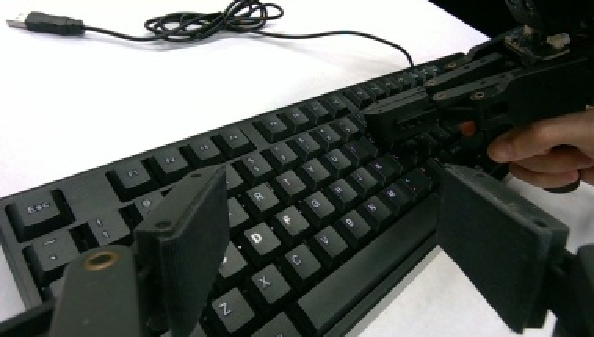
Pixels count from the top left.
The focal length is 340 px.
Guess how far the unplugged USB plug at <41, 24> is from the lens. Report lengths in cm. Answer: That's 24.6 cm.
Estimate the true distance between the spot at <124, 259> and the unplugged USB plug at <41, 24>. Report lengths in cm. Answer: Somewhere around 26.4 cm.
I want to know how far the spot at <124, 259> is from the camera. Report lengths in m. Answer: Looks like 0.065 m.
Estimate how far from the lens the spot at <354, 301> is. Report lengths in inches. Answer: The depth is 6.1 in.
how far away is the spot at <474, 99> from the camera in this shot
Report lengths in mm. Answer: Roughly 179 mm.
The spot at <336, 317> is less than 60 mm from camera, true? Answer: no
